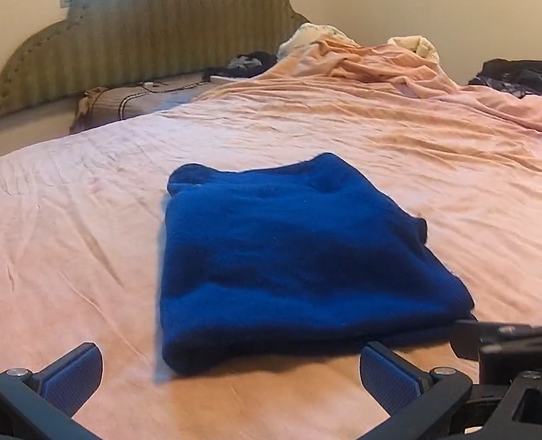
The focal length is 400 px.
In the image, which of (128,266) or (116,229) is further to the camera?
(116,229)

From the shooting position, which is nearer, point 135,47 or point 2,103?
point 2,103

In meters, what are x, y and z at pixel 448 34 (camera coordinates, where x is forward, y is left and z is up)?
(2.063, -1.079, 1.122)

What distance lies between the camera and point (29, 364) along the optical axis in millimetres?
204

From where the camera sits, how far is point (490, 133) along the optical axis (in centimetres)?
72.6

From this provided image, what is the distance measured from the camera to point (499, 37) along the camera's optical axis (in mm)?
1872

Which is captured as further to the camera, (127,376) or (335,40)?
(335,40)

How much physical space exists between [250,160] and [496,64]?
1197mm

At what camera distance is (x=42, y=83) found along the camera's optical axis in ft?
4.270

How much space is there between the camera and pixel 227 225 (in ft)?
1.014

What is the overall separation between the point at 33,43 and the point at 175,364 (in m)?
1.525

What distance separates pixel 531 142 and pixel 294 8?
2.035m

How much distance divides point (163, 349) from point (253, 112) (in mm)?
679

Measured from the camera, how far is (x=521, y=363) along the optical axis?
105 mm

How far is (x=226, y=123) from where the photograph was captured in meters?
0.734

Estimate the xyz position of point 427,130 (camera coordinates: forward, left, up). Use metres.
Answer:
(0.705, -0.295, 0.171)

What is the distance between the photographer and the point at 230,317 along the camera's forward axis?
221mm

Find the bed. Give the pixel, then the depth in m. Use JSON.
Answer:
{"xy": [33, 237], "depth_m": 0.353}
